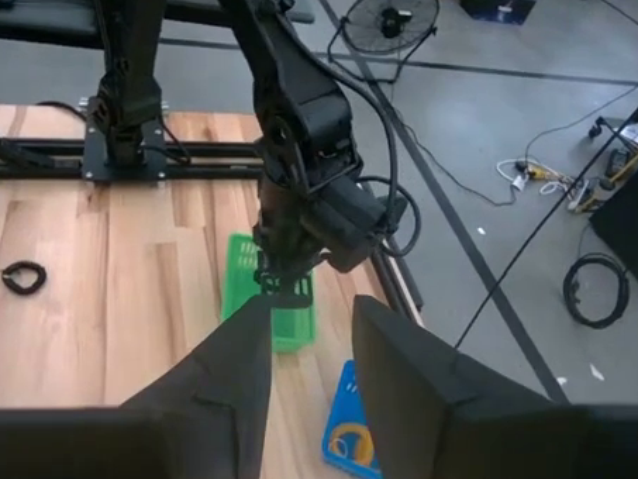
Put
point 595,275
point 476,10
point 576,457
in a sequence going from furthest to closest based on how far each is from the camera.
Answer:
point 476,10
point 595,275
point 576,457

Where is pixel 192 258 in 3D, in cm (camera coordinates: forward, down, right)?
(63.6, 2.7, -18.2)

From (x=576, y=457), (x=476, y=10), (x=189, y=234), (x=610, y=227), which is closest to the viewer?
(x=576, y=457)

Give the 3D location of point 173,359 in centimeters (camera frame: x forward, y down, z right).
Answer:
(53.3, 14.5, -17.5)

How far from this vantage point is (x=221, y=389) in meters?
0.061

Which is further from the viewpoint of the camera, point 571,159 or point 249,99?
point 571,159

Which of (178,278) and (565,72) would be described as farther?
(565,72)

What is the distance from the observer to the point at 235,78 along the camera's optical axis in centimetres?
249.4

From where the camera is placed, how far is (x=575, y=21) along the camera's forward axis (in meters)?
4.611

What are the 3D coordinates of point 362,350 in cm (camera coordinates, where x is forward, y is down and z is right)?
(9.7, 2.3, 0.9)

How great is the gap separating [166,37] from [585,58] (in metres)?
3.428

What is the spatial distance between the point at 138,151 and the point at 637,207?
2304mm

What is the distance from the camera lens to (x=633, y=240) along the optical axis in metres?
2.260

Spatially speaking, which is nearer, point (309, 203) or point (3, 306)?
point (309, 203)

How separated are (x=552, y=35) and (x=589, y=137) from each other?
1619mm

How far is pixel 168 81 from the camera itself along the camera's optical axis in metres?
2.310

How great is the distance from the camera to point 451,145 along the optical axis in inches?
104.51

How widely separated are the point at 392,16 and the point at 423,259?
1610 mm

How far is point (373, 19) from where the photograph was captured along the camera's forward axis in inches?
109.71

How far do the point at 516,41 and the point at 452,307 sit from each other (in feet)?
10.044

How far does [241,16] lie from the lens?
0.382m

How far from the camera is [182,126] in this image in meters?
0.812

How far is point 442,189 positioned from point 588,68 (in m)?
2.449
